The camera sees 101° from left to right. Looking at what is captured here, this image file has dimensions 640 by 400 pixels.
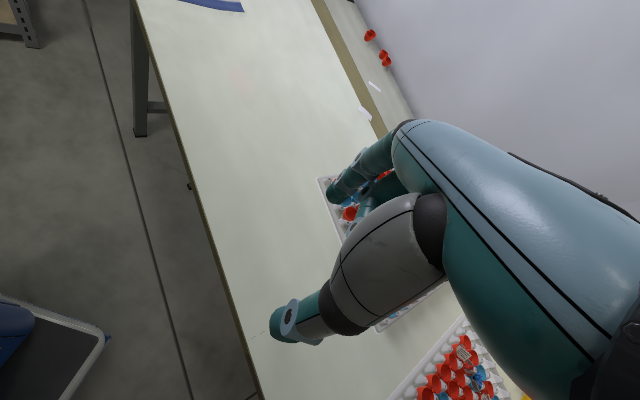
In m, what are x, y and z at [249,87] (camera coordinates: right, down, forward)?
(-0.149, -0.237, 0.555)

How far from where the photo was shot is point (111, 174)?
3.339 feet

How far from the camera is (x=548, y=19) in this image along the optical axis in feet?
1.99

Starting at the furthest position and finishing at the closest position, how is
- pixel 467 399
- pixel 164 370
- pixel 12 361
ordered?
pixel 164 370 → pixel 12 361 → pixel 467 399

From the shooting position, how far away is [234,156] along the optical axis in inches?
18.72

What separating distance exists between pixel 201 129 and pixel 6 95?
1.06 metres

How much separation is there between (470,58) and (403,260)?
0.87 m

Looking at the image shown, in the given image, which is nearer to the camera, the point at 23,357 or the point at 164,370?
the point at 23,357

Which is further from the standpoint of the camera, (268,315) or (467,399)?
(467,399)

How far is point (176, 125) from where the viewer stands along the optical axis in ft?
1.45

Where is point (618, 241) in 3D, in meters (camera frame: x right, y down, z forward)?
(0.058, 0.008, 0.051)

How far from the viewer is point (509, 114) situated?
27.40 inches

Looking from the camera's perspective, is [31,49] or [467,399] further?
[31,49]

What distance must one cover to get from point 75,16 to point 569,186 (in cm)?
179.1

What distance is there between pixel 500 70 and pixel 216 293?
3.933 ft

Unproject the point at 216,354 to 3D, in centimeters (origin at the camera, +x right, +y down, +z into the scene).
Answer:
(-38.5, 57.5, 98.0)

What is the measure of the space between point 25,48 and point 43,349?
112.8 centimetres

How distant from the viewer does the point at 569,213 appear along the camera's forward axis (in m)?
0.06

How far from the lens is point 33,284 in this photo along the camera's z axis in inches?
31.54

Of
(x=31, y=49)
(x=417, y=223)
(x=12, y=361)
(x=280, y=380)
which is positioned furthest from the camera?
(x=31, y=49)

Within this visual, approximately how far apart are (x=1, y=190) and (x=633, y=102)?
169.1cm

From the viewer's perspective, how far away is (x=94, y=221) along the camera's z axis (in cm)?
93.6

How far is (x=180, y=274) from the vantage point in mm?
1015
